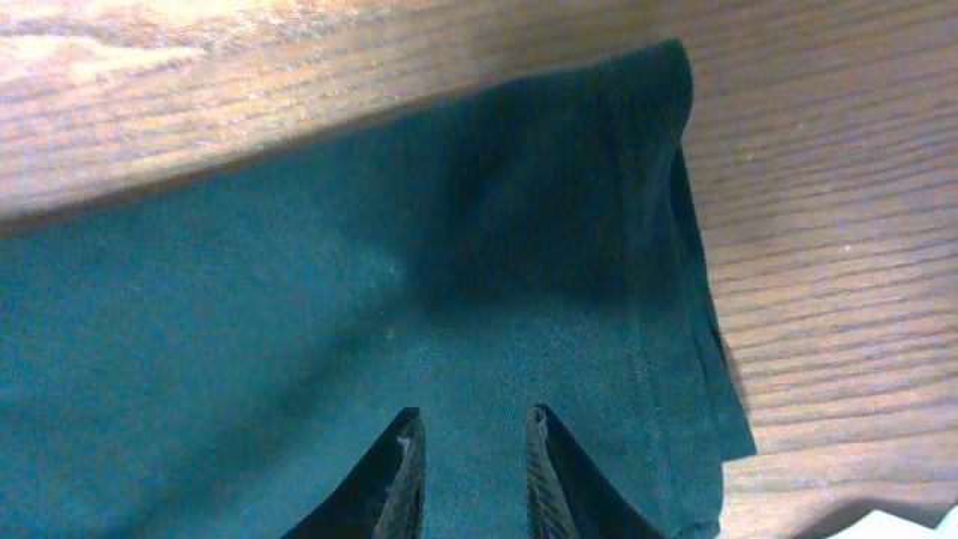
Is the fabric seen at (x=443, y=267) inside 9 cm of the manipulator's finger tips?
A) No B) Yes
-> B
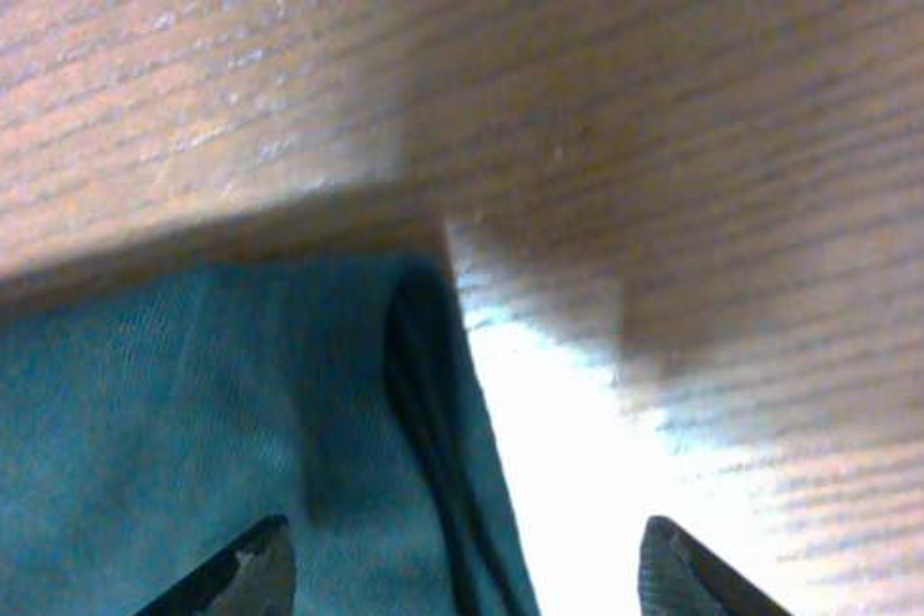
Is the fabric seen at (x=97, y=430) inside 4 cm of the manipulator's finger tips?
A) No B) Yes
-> A
